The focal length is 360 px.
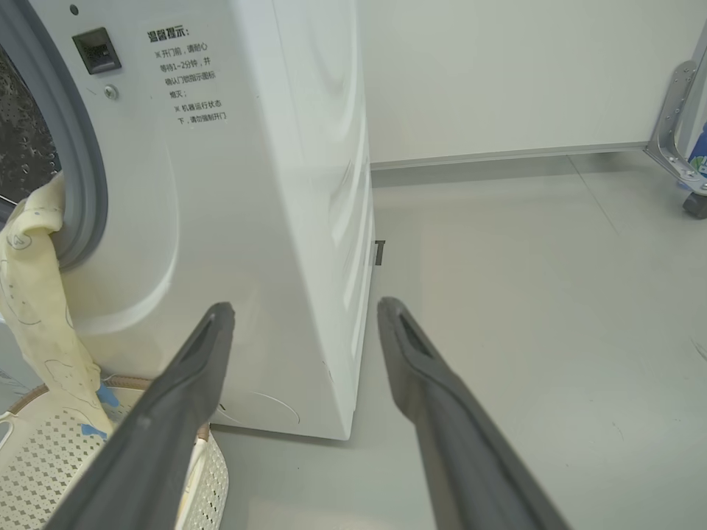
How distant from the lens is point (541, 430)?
0.460m

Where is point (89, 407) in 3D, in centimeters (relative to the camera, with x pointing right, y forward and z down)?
(-29.2, 35.9, 15.9)

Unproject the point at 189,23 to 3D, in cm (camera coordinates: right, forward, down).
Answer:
(-7.5, 15.4, -11.1)

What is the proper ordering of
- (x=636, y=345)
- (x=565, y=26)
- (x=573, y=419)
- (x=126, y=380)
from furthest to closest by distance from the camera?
(x=565, y=26) > (x=636, y=345) > (x=573, y=419) > (x=126, y=380)

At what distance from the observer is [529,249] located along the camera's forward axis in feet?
2.257

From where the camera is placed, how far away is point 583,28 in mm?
614

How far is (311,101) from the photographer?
0.259m

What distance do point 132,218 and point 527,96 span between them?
27.78 inches

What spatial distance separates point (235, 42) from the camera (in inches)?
6.24

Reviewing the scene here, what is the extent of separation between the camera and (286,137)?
0.211m

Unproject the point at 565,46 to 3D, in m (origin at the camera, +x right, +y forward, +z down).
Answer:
(0.354, 0.634, -0.366)

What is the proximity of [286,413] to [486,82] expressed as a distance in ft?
2.131

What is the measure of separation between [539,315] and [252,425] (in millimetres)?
452

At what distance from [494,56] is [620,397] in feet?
1.828

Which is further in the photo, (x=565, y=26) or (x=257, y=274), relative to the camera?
(x=565, y=26)

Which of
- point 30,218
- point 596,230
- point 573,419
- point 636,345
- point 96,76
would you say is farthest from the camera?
point 596,230

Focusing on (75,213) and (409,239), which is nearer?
(75,213)

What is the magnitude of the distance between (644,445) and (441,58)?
2.069ft

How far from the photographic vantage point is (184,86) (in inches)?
6.75

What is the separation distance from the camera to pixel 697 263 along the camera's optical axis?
624mm

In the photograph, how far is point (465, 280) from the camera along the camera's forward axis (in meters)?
0.651

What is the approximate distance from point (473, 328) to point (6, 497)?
0.667 m

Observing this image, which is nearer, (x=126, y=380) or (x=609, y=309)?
(x=126, y=380)
